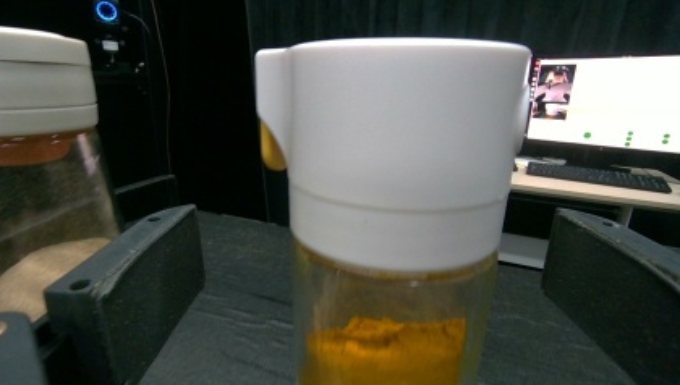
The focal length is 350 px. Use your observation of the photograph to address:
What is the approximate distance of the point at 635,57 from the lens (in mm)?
1398

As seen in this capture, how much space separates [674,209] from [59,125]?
1469 millimetres

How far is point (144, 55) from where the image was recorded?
1.167m

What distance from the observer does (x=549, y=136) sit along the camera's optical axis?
1613 mm

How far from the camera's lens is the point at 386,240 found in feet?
0.245

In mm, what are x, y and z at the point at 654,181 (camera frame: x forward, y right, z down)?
(1229, 1107, -37)

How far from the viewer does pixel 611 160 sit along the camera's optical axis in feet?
5.229

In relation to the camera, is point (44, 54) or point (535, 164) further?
point (535, 164)

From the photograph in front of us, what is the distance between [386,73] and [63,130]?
13.5 cm

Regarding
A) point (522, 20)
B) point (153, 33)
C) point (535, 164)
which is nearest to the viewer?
point (153, 33)

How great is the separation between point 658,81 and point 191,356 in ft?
6.056

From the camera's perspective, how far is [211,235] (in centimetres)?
27.9

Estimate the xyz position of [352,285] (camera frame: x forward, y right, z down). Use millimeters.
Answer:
(80, 3, 21)

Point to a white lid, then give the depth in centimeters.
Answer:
[392, 199], 7.2 centimeters

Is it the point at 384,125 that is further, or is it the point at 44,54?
the point at 44,54

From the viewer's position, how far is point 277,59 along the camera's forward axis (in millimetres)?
87

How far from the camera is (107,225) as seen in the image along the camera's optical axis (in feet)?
0.506

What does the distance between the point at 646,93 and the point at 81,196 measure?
1858mm
